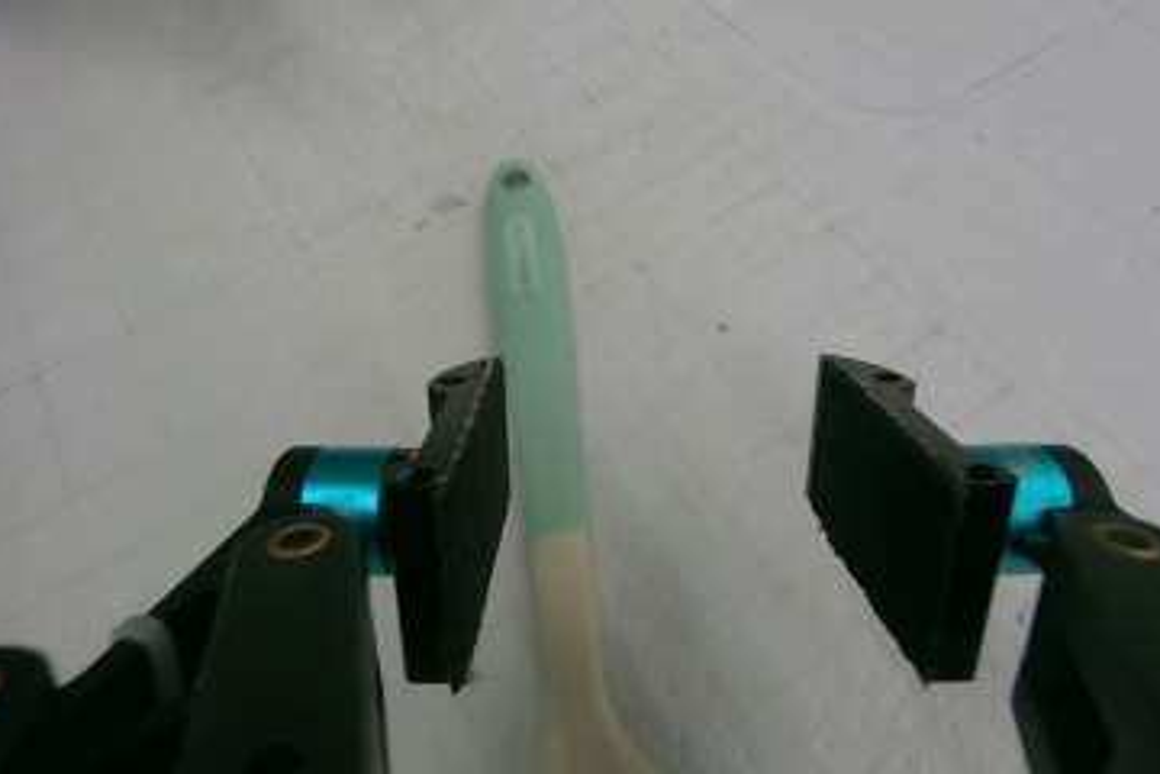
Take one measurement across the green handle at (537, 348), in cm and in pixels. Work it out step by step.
Physical span ≈ 1.6 cm
Edges: (504, 352), (571, 345)
Span in the image = √((571 - 504)² + (352 - 345)²) = 67 px
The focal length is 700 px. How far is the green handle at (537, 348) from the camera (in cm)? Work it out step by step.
Depth = focal length × physical span / span in the image = 700 × 1.6 / 67 = 16.7 cm
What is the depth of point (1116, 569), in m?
0.061
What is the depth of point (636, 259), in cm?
18.1
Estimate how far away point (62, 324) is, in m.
0.182
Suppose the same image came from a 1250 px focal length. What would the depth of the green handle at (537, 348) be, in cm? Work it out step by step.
Depth = focal length × physical span / span in the image = 1250 × 1.6 / 67 = 29.9 cm
